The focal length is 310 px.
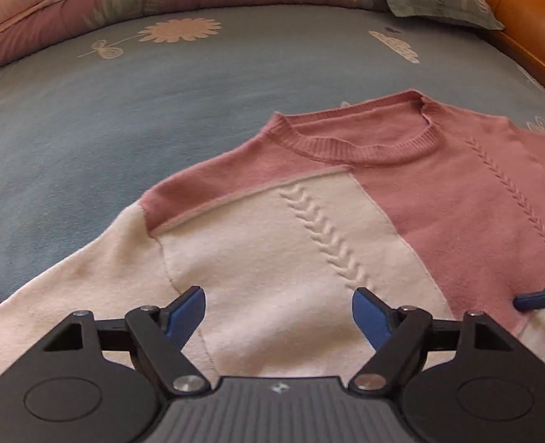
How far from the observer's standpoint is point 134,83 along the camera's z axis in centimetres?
31.3

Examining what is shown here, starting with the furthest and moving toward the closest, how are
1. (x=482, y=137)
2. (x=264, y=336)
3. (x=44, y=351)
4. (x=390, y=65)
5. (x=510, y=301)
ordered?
(x=390, y=65) → (x=482, y=137) → (x=510, y=301) → (x=264, y=336) → (x=44, y=351)

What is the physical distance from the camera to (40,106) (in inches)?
11.09

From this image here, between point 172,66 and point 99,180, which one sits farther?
point 172,66

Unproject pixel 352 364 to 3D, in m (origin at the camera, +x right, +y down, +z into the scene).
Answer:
(0.047, 0.084, 0.163)

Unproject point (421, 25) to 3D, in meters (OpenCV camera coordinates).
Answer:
(0.398, -0.525, 0.636)

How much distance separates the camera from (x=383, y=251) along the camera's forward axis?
0.22m

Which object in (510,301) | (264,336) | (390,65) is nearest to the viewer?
(264,336)

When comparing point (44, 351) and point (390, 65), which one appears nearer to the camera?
point (44, 351)

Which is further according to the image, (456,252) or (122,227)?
(456,252)

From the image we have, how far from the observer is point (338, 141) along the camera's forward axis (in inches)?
10.69

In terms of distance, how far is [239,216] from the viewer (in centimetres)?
21.4

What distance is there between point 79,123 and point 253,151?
192 millimetres

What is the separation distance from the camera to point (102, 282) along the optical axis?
6.82 inches

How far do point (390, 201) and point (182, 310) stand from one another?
0.641 ft

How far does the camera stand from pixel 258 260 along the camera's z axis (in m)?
0.20

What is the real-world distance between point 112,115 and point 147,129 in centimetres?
5.4

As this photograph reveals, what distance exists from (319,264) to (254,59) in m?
0.30

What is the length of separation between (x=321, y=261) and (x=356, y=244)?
33 millimetres

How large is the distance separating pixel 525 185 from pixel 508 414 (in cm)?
37.5

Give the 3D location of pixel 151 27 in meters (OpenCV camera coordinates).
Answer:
(-0.209, -0.330, 0.425)

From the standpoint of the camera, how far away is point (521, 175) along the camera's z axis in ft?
0.98

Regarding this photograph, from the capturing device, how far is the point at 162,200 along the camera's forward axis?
216 millimetres
